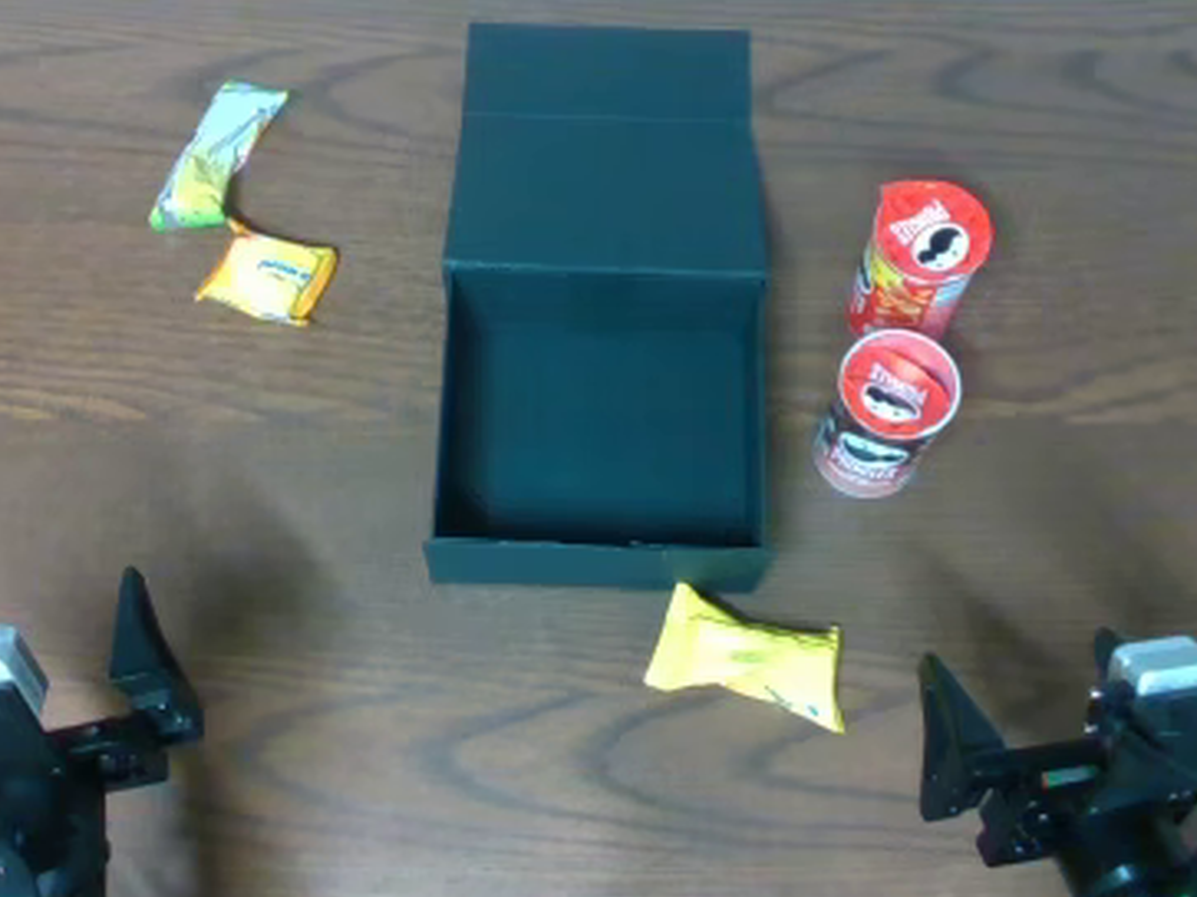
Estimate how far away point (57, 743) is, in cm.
67.9
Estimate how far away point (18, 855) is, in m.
0.591
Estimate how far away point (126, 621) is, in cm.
71.4
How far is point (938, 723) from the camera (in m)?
0.745
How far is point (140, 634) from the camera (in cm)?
70.6
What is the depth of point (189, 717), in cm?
72.3
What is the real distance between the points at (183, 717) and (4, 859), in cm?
13.8
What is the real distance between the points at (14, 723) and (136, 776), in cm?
6.5
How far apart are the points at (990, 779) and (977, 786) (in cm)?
0.7
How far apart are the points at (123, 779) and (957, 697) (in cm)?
40.2
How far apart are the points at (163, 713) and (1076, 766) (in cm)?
42.4
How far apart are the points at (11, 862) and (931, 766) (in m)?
0.423
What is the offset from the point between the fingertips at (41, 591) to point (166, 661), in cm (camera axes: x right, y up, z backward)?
6.5, -3.4, 0.9
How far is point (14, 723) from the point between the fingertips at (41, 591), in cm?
8.7
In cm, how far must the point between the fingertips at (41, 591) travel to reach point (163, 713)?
9.9
